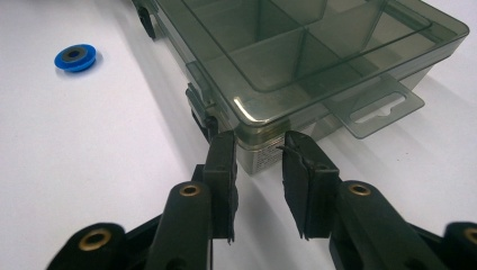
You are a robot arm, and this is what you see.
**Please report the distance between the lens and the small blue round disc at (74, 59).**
17.7 cm

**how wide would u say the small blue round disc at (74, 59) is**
2.9 cm

